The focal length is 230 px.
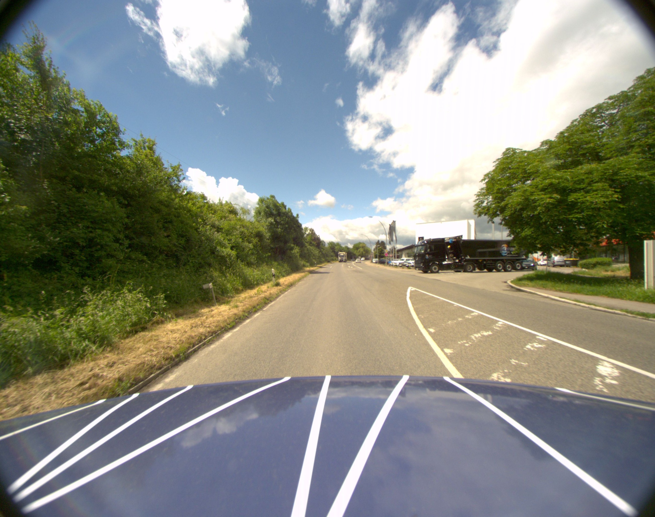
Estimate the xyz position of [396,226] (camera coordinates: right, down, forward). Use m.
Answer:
(13.36, -6.92, 45.46)

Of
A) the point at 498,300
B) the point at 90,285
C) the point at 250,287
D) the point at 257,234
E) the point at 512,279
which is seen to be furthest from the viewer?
the point at 257,234

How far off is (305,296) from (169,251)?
20.4 ft

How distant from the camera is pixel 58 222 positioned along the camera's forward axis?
6219 millimetres

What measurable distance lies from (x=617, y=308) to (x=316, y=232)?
65385 mm

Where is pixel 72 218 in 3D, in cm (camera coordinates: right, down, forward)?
(-731, -120, 656)

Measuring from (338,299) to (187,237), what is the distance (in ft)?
25.5

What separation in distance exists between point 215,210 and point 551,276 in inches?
1012

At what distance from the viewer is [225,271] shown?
12.8m

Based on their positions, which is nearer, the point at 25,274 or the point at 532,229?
the point at 25,274

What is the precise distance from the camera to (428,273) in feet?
82.8

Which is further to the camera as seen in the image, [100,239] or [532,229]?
[532,229]

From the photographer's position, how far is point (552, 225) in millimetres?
11791

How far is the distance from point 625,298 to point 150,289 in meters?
16.7

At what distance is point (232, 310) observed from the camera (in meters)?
7.47

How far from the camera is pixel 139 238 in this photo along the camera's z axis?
8.99 m

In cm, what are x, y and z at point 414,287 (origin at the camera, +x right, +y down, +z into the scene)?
(478, 146, 1290)

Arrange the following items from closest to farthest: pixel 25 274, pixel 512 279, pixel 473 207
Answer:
pixel 25 274 → pixel 473 207 → pixel 512 279

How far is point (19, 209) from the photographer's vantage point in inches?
216

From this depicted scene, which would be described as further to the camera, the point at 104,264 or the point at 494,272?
the point at 494,272

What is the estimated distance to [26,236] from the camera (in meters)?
5.74

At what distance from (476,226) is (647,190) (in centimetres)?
6273

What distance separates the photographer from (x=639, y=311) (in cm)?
702
